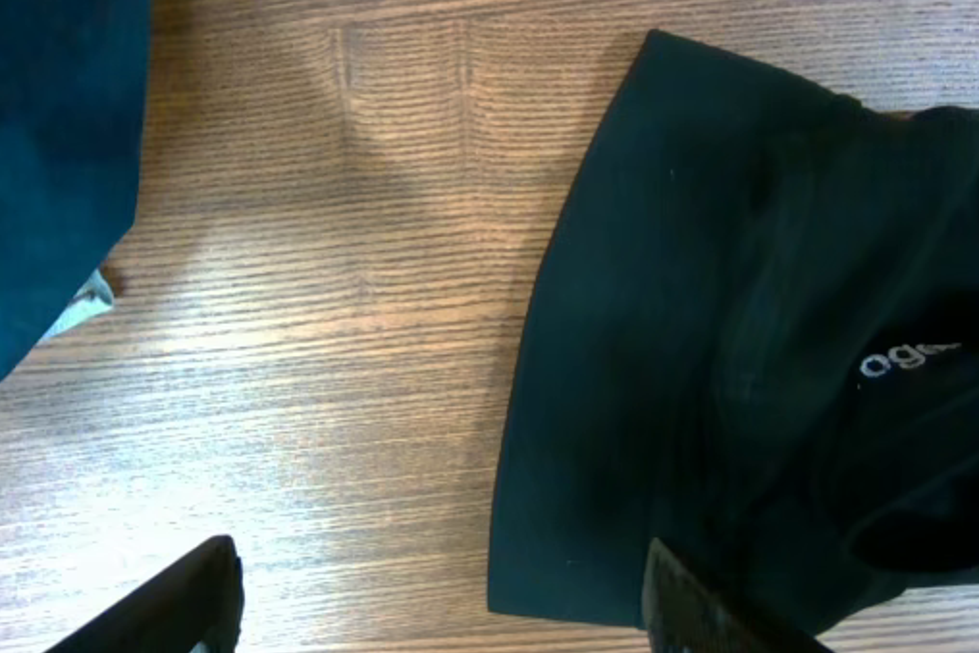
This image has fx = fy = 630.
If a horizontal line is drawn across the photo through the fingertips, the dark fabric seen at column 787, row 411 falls above it.
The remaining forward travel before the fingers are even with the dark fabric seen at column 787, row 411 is 10.6 centimeters.
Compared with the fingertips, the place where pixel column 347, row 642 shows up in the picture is lower.
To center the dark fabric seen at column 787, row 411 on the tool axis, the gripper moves 11.3 centimeters to the right and 3.8 centimeters down.
